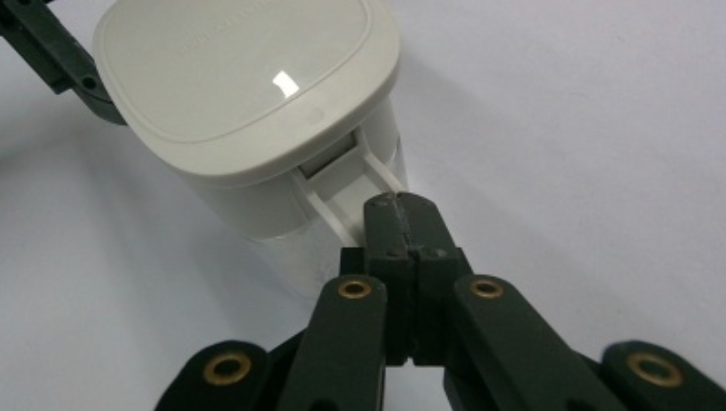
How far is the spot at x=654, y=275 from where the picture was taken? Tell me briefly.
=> Looks like 161 mm.
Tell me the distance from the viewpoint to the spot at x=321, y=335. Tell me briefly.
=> The spot at x=321, y=335 sits about 60 mm away.
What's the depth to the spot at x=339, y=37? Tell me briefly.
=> The depth is 113 mm.
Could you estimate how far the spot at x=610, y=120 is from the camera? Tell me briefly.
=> 205 mm, roughly.
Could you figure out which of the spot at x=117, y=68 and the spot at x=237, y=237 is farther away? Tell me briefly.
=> It's the spot at x=237, y=237.
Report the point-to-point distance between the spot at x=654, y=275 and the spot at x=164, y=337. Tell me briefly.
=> Around 226 mm.
